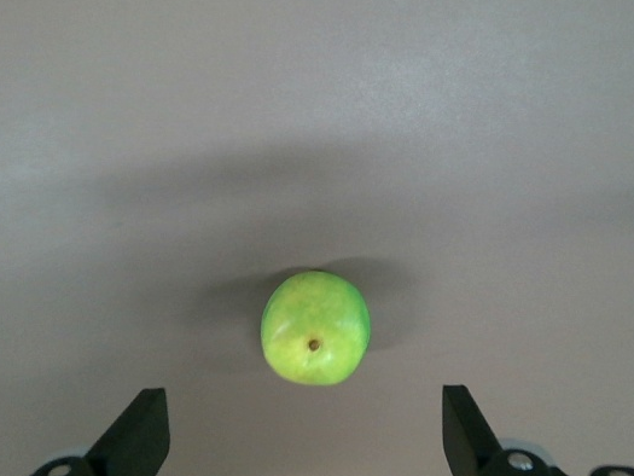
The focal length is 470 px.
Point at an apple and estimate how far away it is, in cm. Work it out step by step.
Position in the image: (315, 323)
Opposite edges: (315, 271), (315, 384)
Span in the image = 384 - 271 = 113 px
Actual span ≈ 8.2 cm
Distance from the camera = focal length × actual span / span in the image = 470 × 8.2 / 113 = 34.1 cm
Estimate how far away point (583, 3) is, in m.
0.328
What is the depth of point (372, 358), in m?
0.389
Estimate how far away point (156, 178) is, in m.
0.358
